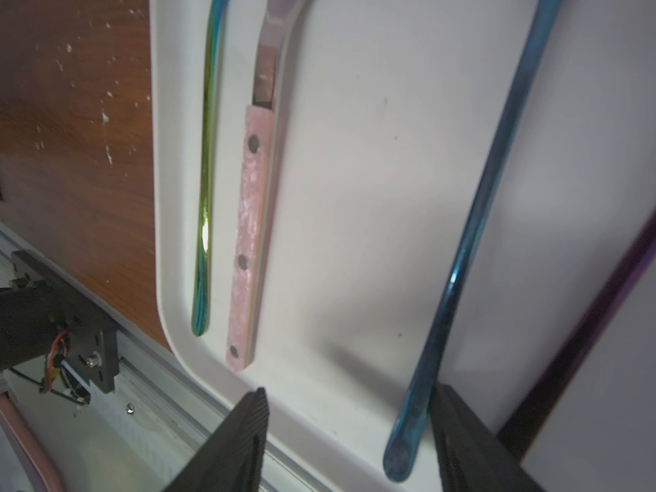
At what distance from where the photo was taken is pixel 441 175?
8.3 cm

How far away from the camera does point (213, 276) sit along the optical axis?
144 mm

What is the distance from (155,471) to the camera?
24.5cm

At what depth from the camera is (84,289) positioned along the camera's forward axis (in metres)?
0.246

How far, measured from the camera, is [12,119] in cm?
24.8

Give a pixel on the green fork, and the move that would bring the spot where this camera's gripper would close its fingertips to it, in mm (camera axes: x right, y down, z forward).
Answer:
(207, 171), offset (-57, -83, 33)

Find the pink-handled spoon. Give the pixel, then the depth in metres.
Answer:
[250, 238], 0.113 metres

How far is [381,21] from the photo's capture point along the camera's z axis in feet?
0.273

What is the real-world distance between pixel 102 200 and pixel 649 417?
0.281 meters

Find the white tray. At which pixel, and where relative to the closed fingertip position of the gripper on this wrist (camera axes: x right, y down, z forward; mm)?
(360, 191), offset (10, -69, 1)

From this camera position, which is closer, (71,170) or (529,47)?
(529,47)

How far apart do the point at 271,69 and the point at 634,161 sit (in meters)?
0.104

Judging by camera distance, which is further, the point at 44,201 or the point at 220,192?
the point at 44,201

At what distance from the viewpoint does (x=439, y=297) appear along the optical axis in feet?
0.293

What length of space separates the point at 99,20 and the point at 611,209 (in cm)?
24.6

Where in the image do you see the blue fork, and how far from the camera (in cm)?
(489, 171), 7.2 cm

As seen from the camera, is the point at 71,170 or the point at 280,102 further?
the point at 71,170

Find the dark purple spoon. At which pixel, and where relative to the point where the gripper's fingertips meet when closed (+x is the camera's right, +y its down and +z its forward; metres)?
(631, 270), offset (0.072, -0.045, -0.029)

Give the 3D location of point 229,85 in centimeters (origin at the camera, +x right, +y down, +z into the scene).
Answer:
(-4.1, -6.2, 11.5)

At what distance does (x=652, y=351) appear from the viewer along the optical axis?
0.067 m

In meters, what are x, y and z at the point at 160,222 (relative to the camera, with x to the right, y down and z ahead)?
(-0.085, -0.011, 0.140)

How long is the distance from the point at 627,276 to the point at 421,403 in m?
0.065
